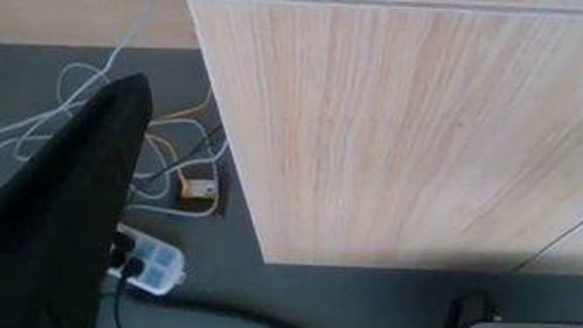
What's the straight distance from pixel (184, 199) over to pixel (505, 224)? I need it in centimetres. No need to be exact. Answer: 56 centimetres
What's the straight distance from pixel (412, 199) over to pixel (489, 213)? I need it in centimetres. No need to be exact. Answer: 11 centimetres
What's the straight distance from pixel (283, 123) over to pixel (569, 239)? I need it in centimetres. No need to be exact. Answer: 50 centimetres
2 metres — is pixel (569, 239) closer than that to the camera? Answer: Yep
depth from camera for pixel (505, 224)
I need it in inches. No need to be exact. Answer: 29 inches
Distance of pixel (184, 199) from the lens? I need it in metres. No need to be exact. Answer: 1.06 metres
